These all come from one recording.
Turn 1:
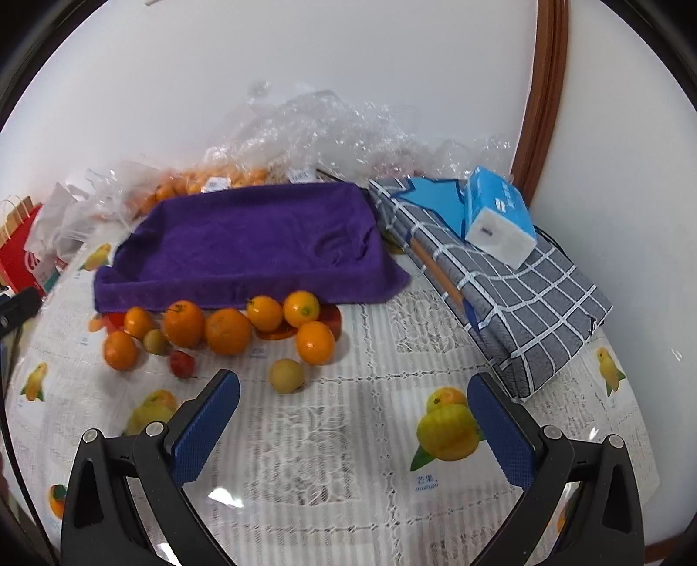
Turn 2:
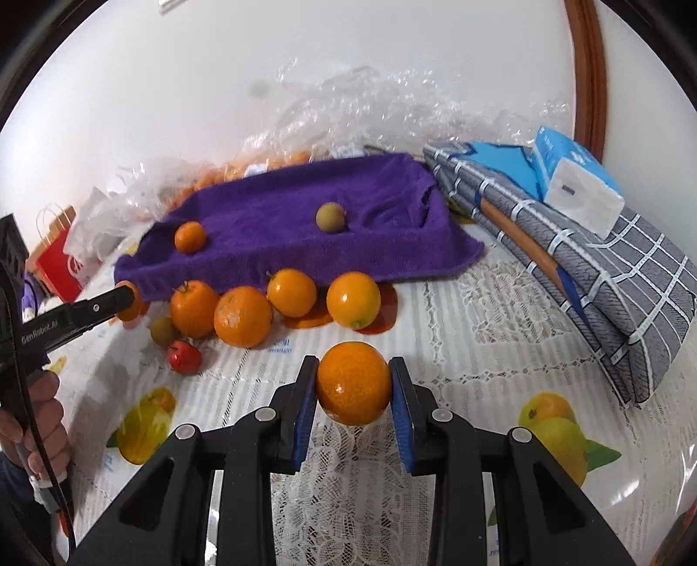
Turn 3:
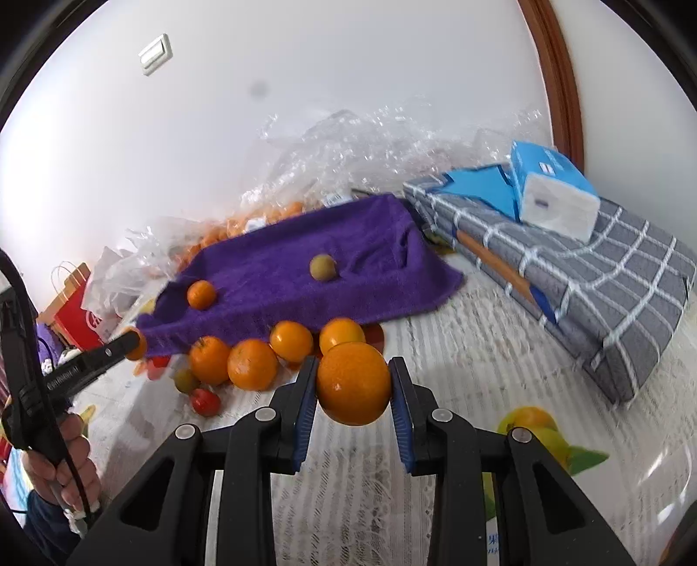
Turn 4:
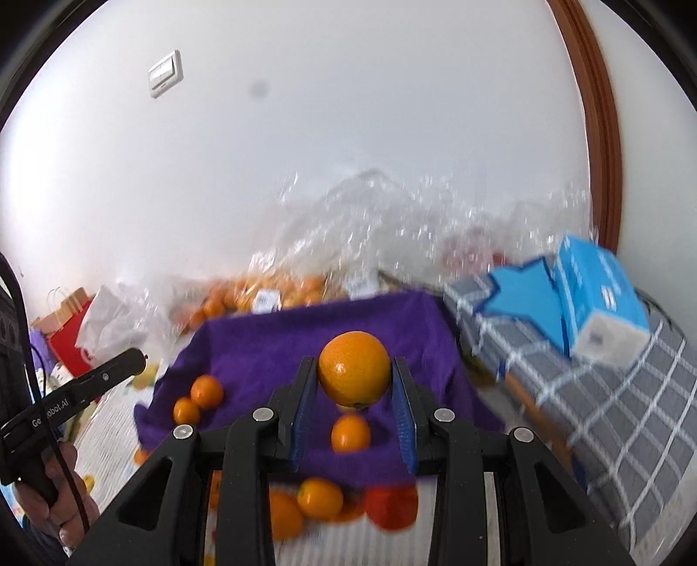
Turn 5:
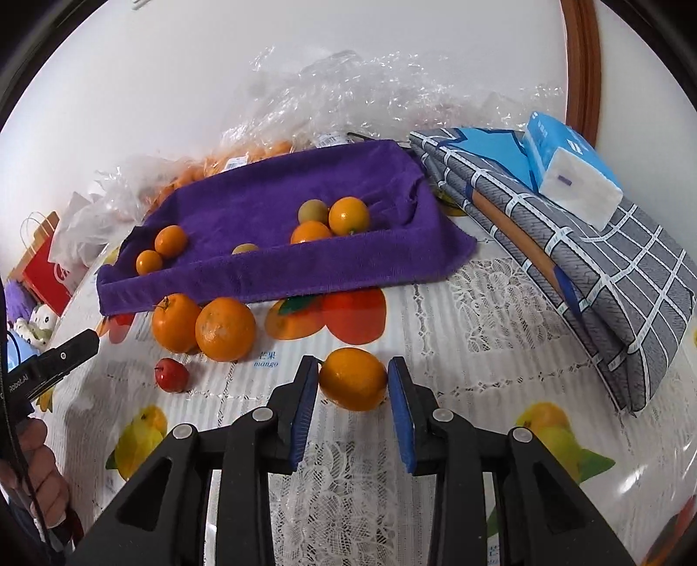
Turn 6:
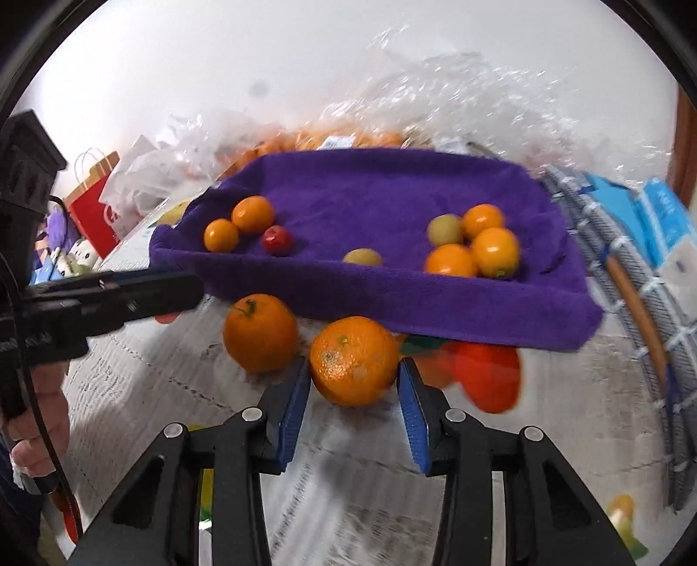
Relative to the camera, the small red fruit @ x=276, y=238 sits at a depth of 7.9 in.
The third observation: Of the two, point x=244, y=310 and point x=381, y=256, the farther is point x=381, y=256.
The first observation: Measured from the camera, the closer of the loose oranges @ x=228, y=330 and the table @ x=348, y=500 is the table.
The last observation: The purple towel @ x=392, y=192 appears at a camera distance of 10.3 in.
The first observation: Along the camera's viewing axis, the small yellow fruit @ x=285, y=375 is 7.6 in out.
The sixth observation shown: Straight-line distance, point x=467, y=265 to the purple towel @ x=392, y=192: 5.9 in.
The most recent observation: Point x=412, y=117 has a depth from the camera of 12.5 in.
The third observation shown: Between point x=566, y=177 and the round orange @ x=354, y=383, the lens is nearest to the round orange @ x=354, y=383.
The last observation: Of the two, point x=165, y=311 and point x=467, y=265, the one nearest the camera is point x=165, y=311.
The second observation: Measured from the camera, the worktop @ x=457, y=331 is 6.2 in away.
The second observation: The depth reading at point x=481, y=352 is 5.6 in.
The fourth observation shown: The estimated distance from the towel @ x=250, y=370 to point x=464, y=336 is 10.0 in.
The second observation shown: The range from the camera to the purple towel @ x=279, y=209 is 12.1 in.
